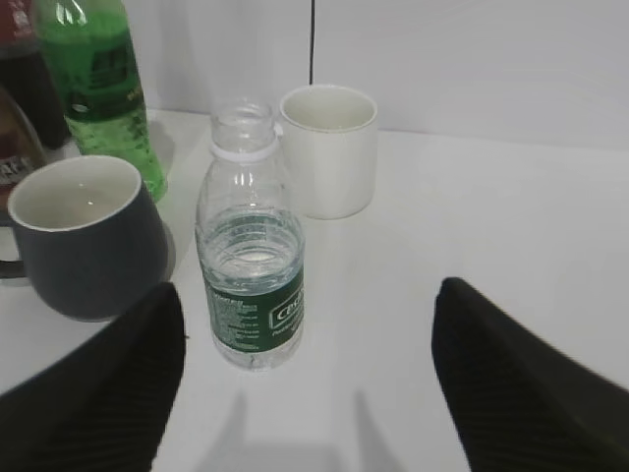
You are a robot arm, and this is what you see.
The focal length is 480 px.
<question>Tell me if the cestbon at pixel (252, 258) is farther away than pixel (469, 162). Answer yes or no.</question>
<answer>No.</answer>
<question>Tell me if pixel (82, 78) is farther away than pixel (526, 453). Answer yes or no.</question>
<answer>Yes.</answer>
<question>Tell me if pixel (377, 426) is farther away than pixel (331, 43). Answer yes or no.</question>
<answer>No.</answer>
<question>Tell me if pixel (279, 245) is farther away than pixel (405, 142). Answer yes or no.</question>
<answer>No.</answer>
<question>Can you estimate how far pixel (82, 78) is from the cestbon at pixel (252, 258)? Answer in a sentence.</question>
<answer>Pixel (82, 78) lies at a distance from the cestbon at pixel (252, 258) of about 19.0 cm.</answer>
